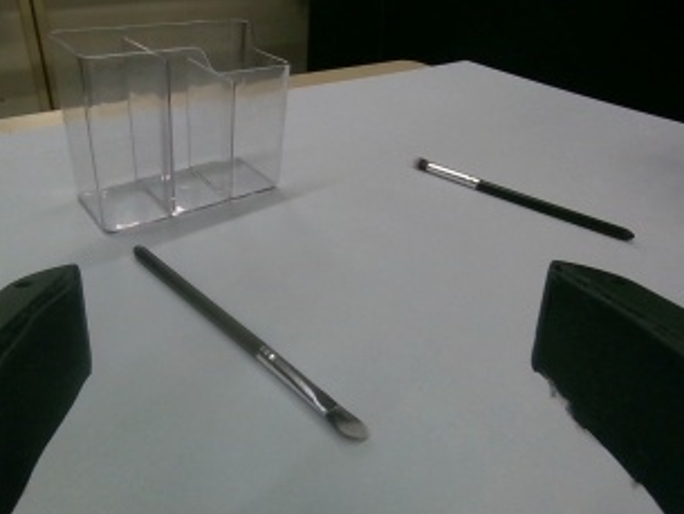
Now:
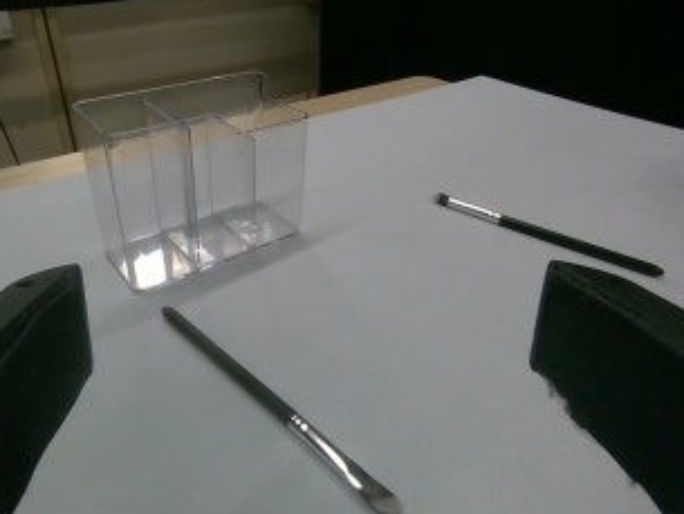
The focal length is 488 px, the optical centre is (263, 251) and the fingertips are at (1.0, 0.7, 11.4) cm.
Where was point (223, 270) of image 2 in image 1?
[198, 216]
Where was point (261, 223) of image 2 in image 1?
[238, 177]
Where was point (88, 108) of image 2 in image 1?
[64, 37]
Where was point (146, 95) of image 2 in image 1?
[127, 33]
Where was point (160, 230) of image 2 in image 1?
[135, 177]
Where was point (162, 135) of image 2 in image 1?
[141, 83]
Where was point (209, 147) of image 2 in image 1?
[189, 104]
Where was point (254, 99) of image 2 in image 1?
[236, 56]
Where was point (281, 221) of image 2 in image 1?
[259, 176]
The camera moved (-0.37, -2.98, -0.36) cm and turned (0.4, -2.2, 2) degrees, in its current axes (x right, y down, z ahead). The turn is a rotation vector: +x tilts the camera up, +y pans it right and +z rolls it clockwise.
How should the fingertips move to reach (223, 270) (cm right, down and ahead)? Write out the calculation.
Same point in image 1: (198, 216)
Lens distortion: small
With the camera's turn undone = (198, 216) rotated by (-0.4, 2.2, -2) degrees = (216, 222)
Disparity in y = 222 − 270 = -48 px
Pixels from centre = 222 − 251 = -29 px
Depth = (focal length × move down − pixels from centre × move ahead) ÷ disparity = (488 × (-2.98) − (-29) × (-0.36)) ÷ (-48) = (-1454.24 − 10.44) ÷ (-48) = -1464.68 ÷ (-48) = 30.5 cm
Right of the camera = (x − centre x) × depth ÷ focal length = (223 − 263) × 30.5 ÷ 488 = -2.5 cm
Down from the camera = (y − centre y) × depth ÷ focal length = (270 − 251) × 30.5 ÷ 488 = 1.2 cm
From the fingertips = (right, down, depth) − fingertips = (-2.5, 1.2, 30.5) − (1.0, 0.7, 11.4) = (-3.5, 0.5, 19.1) cm
Between the fingers? no
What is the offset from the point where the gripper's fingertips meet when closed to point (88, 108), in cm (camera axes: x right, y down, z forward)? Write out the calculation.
Same point in image 1: (64, 37)
Lens distortion: small
With the camera's turn undone = (64, 37) rotated by (-0.4, 2.2, -2) degrees = (79, 51)
Disparity in y = 51 − 108 = -57 px
Pixels from centre = 51 − 251 = -200 px
Depth = (focal length × move down − pixels from centre × move ahead) ÷ disparity = (488 × (-2.98) − (-200) × (-0.36)) ÷ (-57) = (-1454.24 − 72) ÷ (-57) = -1526.24 ÷ (-57) = 26.8 cm
Right of the camera = (x − centre x) × depth ÷ focal length = (88 − 263) × 26.8 ÷ 488 = -9.6 cm
Down from the camera = (y − centre y) × depth ÷ focal length = (108 − 251) × 26.8 ÷ 488 = -7.9 cm
From the fingertips = (right, down, depth) − fingertips = (-9.6, -7.9, 26.8) − (1.0, 0.7, 11.4) = (-10.6, -8.6, 15.4) cm
Between the fingers? no
